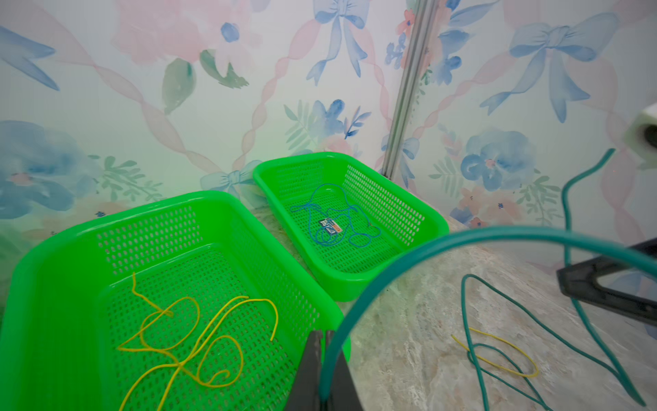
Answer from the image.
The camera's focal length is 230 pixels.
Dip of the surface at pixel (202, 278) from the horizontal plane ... 2°
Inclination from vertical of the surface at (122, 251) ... 12°
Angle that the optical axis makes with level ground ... 34°
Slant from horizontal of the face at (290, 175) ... 83°
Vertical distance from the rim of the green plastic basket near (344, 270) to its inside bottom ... 94 millimeters
